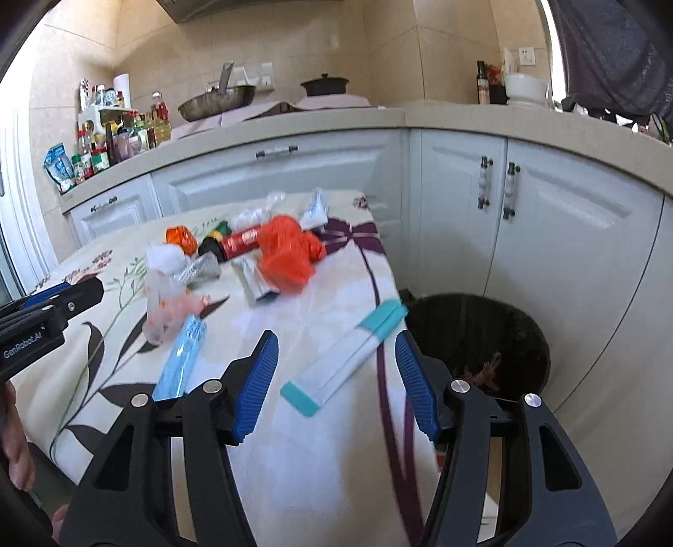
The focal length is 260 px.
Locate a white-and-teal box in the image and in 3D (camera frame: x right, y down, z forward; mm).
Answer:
(345, 357), at (4, 49, 142)

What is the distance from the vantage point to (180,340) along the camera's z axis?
141mm

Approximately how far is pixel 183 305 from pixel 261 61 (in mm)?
1270

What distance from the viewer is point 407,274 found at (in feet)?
3.274

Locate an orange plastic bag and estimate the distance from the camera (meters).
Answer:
(287, 255), 0.184 meters

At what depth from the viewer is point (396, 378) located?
0.126m

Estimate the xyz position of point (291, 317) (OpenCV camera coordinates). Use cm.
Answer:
(-3.2, 3.2, 17.7)

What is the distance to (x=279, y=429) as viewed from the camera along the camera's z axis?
10.5 centimetres

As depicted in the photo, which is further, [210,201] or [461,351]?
[210,201]

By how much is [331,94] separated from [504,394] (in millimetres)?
1054

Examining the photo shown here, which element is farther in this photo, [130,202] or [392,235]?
[392,235]

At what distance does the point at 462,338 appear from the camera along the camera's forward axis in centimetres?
45.9

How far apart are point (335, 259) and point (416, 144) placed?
0.648 metres

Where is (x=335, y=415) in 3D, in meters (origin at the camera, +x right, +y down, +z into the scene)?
(-0.001, 0.069, 0.111)

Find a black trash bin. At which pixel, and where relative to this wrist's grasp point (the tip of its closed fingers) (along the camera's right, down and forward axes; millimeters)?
(478, 335), offset (274, 89, 313)

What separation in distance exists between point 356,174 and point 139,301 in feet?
2.259

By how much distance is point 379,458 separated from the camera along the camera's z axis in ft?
0.294

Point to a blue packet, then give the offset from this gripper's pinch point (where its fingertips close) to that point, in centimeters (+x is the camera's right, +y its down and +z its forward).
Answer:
[181, 357], offset (-9.7, 1.6, 0.3)

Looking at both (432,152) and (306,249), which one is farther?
(432,152)

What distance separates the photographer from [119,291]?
0.227 m

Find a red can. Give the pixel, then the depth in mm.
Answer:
[238,244], 263 mm

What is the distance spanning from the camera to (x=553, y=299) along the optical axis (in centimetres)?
36.0
